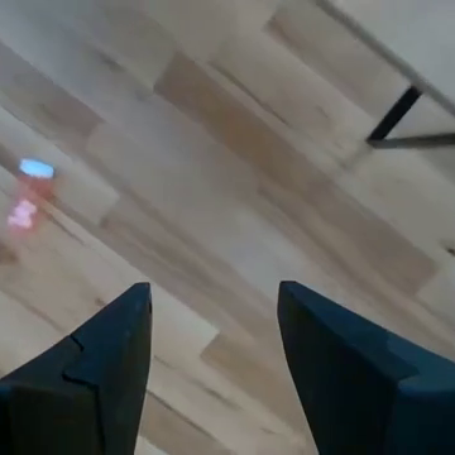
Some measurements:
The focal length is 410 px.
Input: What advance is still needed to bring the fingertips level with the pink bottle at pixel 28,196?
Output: 25.0 cm.
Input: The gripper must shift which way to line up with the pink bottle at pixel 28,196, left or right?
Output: Left.
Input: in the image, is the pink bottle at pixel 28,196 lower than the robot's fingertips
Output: No.
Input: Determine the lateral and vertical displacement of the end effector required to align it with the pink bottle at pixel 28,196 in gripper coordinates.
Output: Left: 14.7 cm and down: 4.4 cm.
